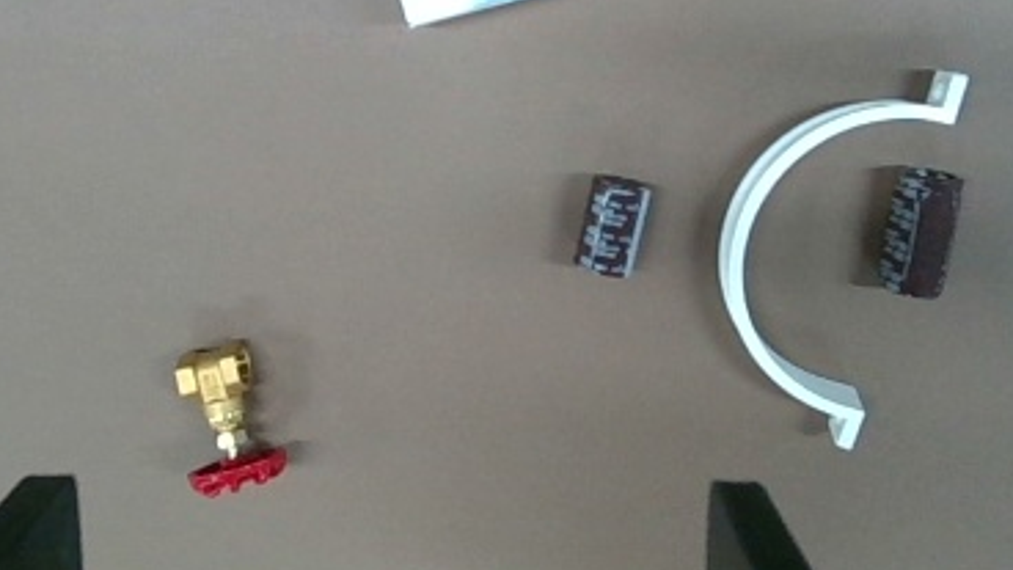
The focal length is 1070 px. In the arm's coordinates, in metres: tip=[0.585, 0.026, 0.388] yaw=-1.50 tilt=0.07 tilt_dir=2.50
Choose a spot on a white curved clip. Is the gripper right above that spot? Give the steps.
White curved clip: pixel (840, 400)
Where the gripper would land: (476, 147)
Offset right in the picture ~ 0.184 m
Offset up in the picture ~ -0.130 m
Picture right, in the arm's axes = (cos(yaw), sin(yaw)) = (cos(-1.50), sin(-1.50)) = (0.071, -0.997)
Picture up, in the arm's axes = (-sin(yaw), cos(yaw)) = (0.997, 0.071)
Move = offset right * picture right + offset up * picture up = 0.184 * (0.071, -0.997) + (-0.130) * (0.997, 0.071) = (-0.117, -0.193) m
New position = tip + move = (0.585, 0.026) + (-0.117, -0.193) = (0.468, -0.167) m
Length of the move = sqrt((-0.117)**2 + (-0.193)**2) = 0.226 m
Lined up (within 0.02 m)? 0.226 >= 0.02, so no
